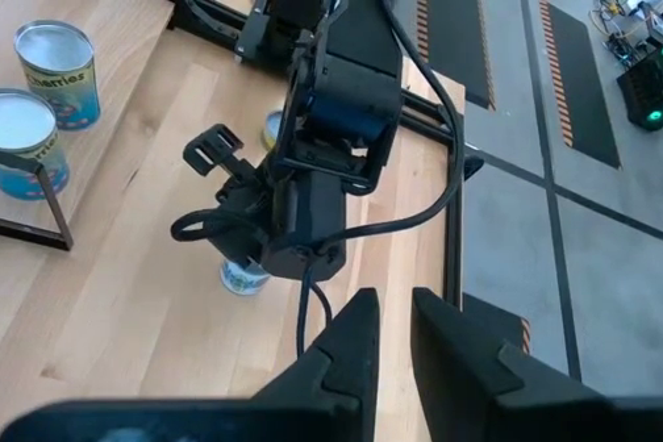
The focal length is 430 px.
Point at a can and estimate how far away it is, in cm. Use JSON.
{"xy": [53, 45], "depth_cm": 43.2}
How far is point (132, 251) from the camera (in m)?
0.516
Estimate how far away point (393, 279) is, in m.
0.654
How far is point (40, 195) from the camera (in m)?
0.451
